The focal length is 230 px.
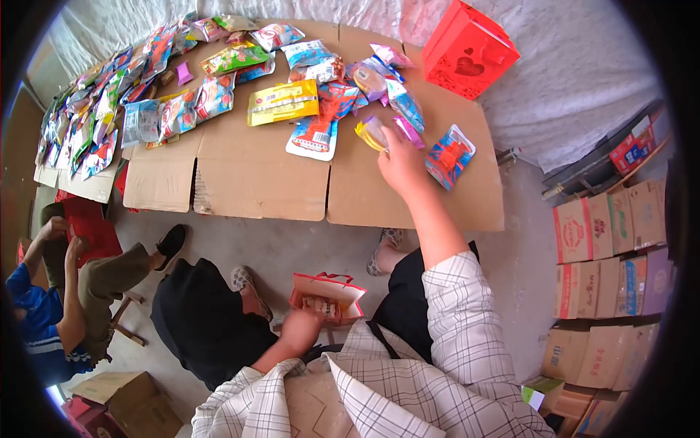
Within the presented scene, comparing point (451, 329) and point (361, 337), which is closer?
point (451, 329)

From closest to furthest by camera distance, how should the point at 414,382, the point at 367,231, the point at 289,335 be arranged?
the point at 414,382
the point at 289,335
the point at 367,231

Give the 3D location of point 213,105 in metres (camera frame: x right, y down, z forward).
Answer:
(-0.268, -0.221, 0.379)

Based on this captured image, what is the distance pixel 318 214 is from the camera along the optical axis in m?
0.429

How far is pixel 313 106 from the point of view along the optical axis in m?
0.424

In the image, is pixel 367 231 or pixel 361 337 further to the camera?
pixel 367 231

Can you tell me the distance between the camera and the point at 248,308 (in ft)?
2.162

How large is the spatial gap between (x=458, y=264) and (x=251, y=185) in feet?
1.298

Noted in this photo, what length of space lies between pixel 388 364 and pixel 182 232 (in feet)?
2.985

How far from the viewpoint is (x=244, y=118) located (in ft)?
1.367

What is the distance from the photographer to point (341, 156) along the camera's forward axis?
45.2cm

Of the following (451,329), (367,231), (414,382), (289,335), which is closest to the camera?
(414,382)

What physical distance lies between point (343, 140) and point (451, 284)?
1.125 feet

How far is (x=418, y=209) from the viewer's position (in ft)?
1.203

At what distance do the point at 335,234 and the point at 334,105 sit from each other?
552 millimetres

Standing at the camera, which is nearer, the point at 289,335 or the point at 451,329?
the point at 451,329

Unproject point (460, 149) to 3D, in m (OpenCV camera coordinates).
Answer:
(0.320, -0.163, 0.523)

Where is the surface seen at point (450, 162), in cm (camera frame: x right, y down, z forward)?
(27.6, -12.0, 50.7)

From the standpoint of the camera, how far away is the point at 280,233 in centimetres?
85.9

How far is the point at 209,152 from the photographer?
0.397 metres

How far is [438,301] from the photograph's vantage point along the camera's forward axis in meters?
0.315

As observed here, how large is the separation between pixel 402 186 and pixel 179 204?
44.3 centimetres

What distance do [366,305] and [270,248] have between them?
44.5 centimetres
